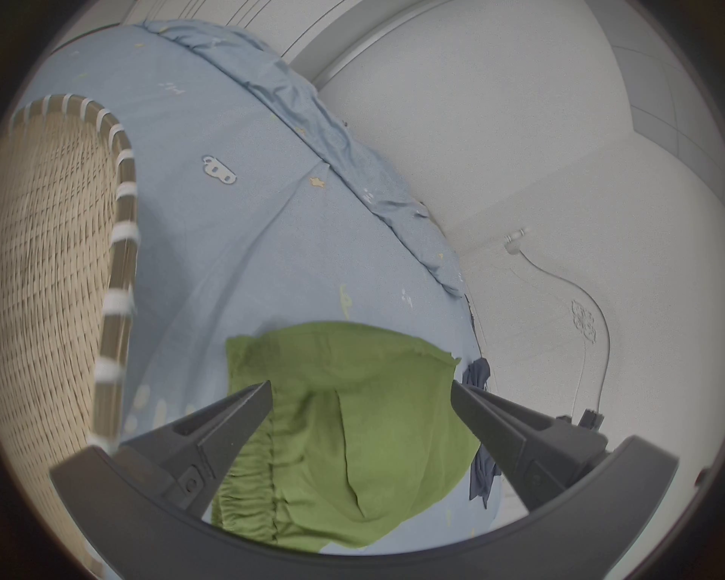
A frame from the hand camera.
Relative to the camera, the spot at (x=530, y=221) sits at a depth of 105.5 cm.
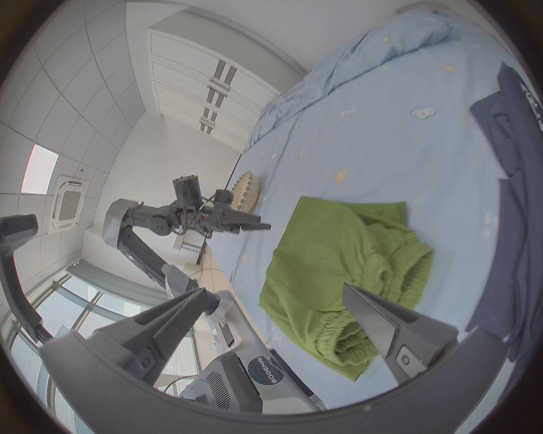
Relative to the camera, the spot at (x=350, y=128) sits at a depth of 32.7 cm.
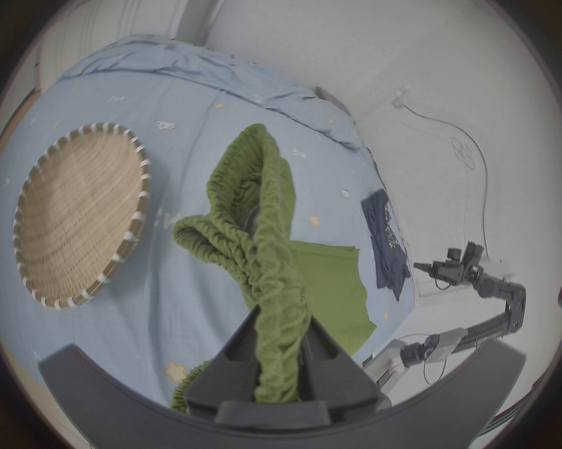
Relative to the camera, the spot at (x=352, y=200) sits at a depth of 55.8 cm.
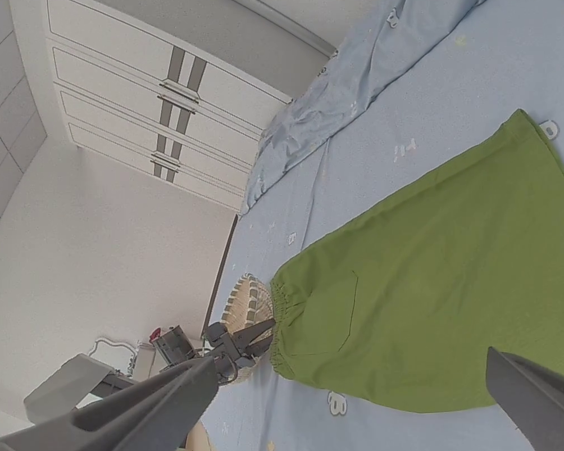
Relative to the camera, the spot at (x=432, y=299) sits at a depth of 26.9 cm.
